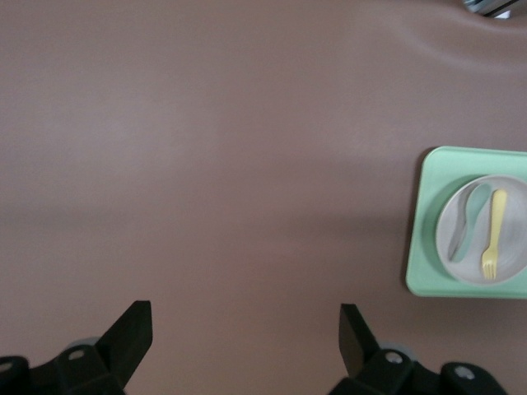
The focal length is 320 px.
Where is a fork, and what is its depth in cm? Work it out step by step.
Pixel: (489, 258)
Opposite edges: (487, 279), (499, 189)
Size in pixels = sqrt((499 - 487)^2 + (279 - 189)^2) = 91 px
Actual size ≈ 15.9 cm
Depth = focal length * actual size / size in pixels = 320 * 15.9 / 91 = 55.9 cm
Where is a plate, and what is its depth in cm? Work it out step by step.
Pixel: (465, 271)
Opposite edges: (481, 177), (481, 285)
Size in pixels = 285 - 177 = 108 px
Actual size ≈ 19.1 cm
Depth = focal length * actual size / size in pixels = 320 * 19.1 / 108 = 56.6 cm
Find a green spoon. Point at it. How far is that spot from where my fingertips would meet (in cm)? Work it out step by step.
Where the fingertips would meet: pixel (246, 321), depth ≈ 16.4 cm
Green spoon: pixel (480, 195), depth ≈ 53.9 cm
Ahead = object depth - fingertip depth = 53.9 - 16.4 = 37.5 cm
Right of the fingertips ≈ 37.5 cm
Down from the fingertips ≈ -7.2 cm
Straight-line distance = sqrt(ahead^2 + right^2 + down^2) = sqrt(37.5^2 + 37.5^2 + (-7.2)^2) = 53.5 cm
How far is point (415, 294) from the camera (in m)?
0.579
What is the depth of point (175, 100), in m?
0.495
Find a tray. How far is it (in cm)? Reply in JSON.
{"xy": [449, 166], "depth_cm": 54.2}
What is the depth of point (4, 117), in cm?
47.9
